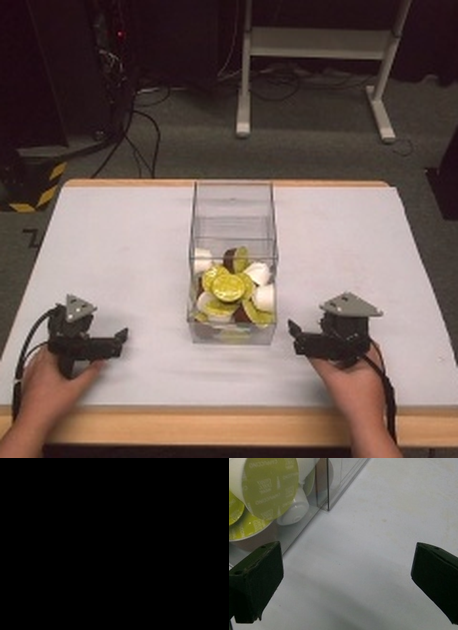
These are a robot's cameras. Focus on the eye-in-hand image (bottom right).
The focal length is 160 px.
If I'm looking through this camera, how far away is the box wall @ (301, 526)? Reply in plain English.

The camera is separated from the box wall @ (301, 526) by 16.9 centimetres.

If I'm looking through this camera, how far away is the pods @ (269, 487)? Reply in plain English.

The camera is separated from the pods @ (269, 487) by 10.1 centimetres.

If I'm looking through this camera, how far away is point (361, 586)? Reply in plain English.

The camera is separated from point (361, 586) by 14.4 centimetres.

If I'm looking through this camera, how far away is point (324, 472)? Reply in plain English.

The camera is separated from point (324, 472) by 16.0 centimetres.

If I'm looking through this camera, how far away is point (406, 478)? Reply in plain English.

The camera is separated from point (406, 478) by 24.8 centimetres.

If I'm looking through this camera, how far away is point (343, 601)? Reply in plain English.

The camera is separated from point (343, 601) by 13.6 centimetres.

